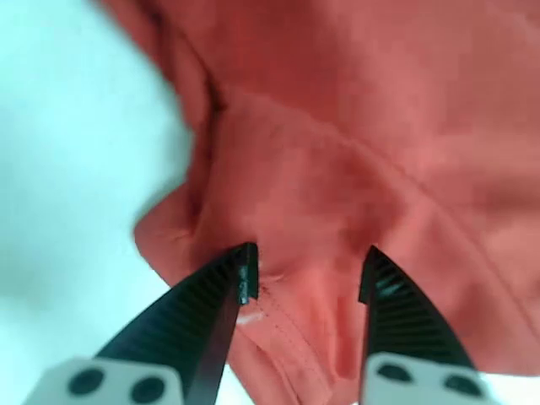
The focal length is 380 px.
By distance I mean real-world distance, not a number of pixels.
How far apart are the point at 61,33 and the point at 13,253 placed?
3.18 inches

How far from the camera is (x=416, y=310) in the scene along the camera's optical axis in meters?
0.096

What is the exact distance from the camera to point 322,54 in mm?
129

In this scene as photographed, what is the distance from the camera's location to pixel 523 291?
6.38 inches

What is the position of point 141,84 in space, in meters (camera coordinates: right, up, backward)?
(-0.047, 0.041, -0.131)

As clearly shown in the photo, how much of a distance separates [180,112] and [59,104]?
4.0cm

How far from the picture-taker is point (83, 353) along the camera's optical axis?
0.155 metres

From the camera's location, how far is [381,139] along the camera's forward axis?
14.2 centimetres

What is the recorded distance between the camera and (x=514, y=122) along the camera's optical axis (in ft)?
0.485

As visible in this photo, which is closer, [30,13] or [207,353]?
[207,353]

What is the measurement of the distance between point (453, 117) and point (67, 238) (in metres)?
0.152

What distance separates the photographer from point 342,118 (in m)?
0.139

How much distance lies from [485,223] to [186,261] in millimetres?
120

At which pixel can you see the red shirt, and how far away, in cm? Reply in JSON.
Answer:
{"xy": [337, 126], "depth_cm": 14.0}

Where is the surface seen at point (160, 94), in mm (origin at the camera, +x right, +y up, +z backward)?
(-41, 38, -133)

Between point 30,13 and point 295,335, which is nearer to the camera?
point 30,13

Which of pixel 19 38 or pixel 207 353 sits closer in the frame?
pixel 207 353

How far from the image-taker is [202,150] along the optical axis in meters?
0.135
